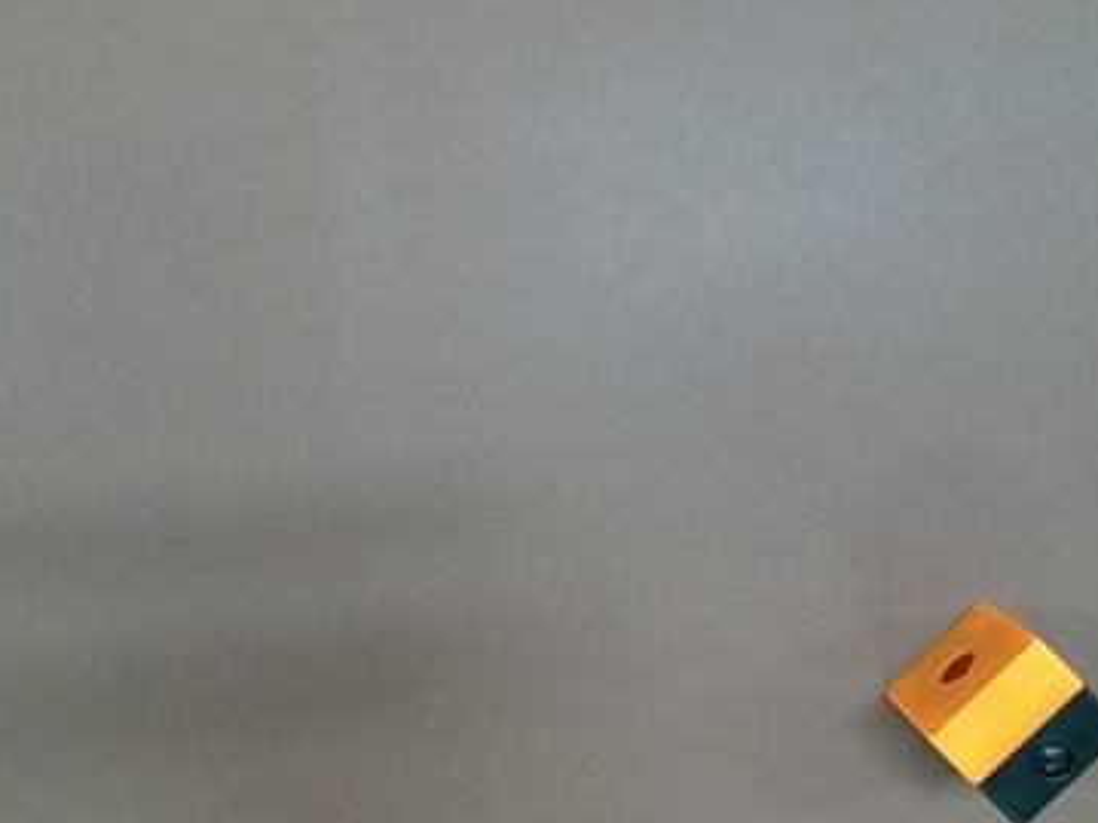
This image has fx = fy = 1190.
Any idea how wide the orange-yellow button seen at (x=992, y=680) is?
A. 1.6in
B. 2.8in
B

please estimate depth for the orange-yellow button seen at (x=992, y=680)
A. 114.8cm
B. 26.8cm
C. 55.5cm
C

